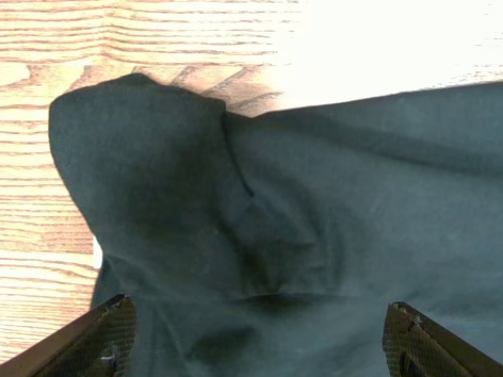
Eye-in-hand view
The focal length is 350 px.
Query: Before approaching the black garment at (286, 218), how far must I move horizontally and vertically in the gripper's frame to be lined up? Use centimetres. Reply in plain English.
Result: The alignment correction needed for the black garment at (286, 218) in the gripper's own frame is 1.5 cm to the right and 3.5 cm down.
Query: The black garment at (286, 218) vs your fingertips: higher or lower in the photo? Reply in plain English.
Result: The black garment at (286, 218) is higher in the photo.
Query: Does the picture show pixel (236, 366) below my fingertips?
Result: Yes.
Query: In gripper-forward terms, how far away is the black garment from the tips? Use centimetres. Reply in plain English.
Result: Ignoring sideways offset, the black garment is ahead of the fingertips along the gripper's pointing direction by 11.3 cm.
